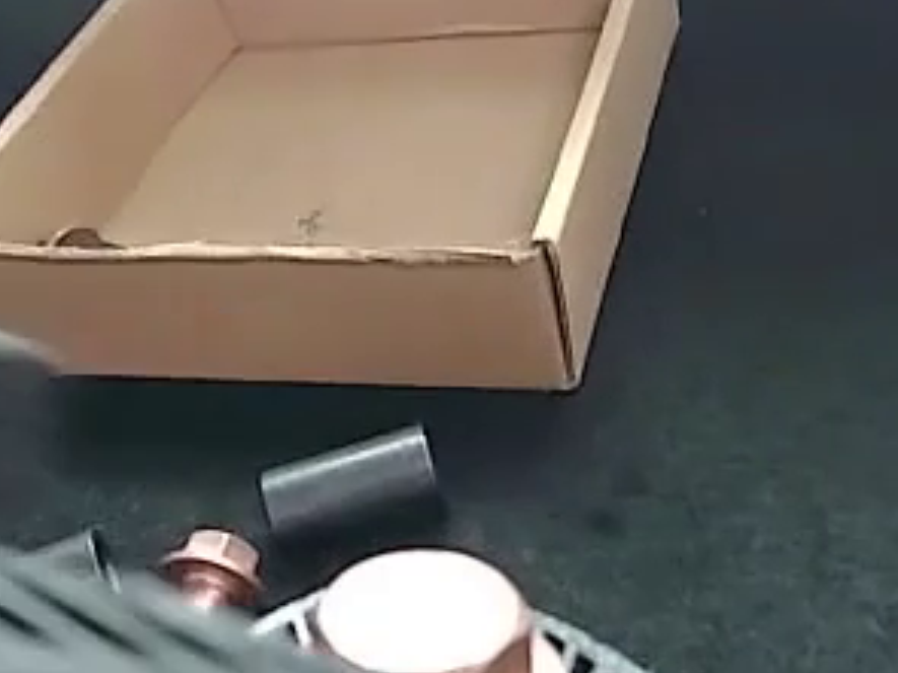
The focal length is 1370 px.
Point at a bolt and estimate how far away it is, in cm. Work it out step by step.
Pixel: (214, 570)
Edge pixels: (159, 569), (257, 569)
Span in the image = 257 - 159 = 98 px
Real span ≈ 1.8 cm
Depth = focal length * real span / span in the image = 1370 * 1.8 / 98 = 25.2 cm
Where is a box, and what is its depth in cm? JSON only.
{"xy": [342, 150], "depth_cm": 37.5}
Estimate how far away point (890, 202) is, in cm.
32.3
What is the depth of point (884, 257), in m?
0.309
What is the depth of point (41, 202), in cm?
34.4
